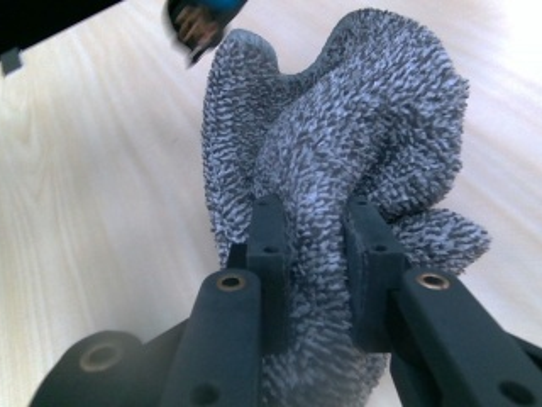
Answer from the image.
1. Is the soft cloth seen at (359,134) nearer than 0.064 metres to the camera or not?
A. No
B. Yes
A. No
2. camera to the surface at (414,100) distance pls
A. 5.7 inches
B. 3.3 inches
B. 3.3 inches
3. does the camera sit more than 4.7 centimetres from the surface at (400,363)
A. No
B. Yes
B. Yes
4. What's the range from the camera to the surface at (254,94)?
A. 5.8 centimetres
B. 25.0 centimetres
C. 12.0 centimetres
C. 12.0 centimetres
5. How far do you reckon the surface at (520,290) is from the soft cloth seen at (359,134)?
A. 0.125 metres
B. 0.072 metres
A. 0.125 metres
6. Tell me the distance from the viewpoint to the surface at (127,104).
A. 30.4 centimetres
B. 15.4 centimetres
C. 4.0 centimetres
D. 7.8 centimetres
A. 30.4 centimetres
